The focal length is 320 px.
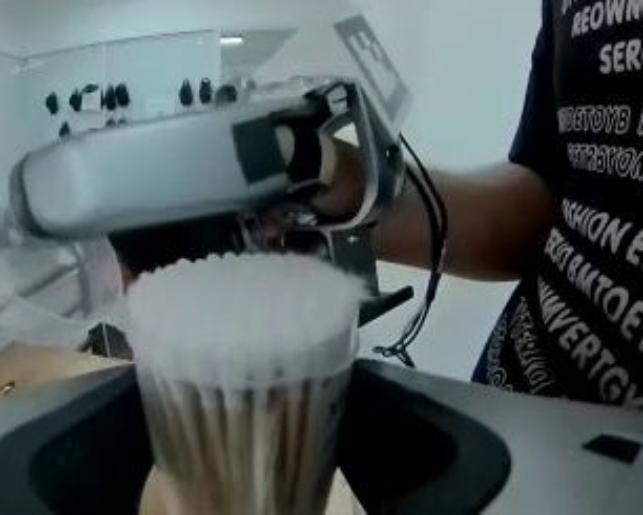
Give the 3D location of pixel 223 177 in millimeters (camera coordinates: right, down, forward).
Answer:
(-27, -23, 84)

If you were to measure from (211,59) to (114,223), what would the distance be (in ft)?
10.777

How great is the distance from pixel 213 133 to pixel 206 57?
10.777 ft

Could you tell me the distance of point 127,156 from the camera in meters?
0.067

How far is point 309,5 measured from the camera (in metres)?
2.497

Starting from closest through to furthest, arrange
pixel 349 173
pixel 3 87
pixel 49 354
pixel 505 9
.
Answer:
pixel 349 173, pixel 49 354, pixel 505 9, pixel 3 87

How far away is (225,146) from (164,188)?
2.2cm

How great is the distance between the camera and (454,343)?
124.7 cm

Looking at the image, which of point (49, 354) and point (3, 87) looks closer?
point (49, 354)

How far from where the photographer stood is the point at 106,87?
2.484 m

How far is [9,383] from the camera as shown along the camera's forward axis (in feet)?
1.443

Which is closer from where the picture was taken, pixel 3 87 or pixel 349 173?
pixel 349 173

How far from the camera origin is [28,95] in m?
2.328

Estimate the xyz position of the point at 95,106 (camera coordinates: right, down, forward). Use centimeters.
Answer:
(-233.1, -158.6, 253.1)

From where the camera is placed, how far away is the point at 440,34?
98.9cm

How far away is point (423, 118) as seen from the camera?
1.122 m

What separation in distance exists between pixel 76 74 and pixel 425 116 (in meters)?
3.532

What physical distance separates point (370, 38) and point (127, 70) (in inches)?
138.97

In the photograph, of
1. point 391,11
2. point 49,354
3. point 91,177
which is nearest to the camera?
point 91,177

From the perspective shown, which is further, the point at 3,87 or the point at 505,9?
the point at 3,87

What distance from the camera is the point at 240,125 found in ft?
0.290

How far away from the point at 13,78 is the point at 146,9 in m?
1.836

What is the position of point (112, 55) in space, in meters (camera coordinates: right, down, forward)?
(-2.086, -2.098, 2.389)
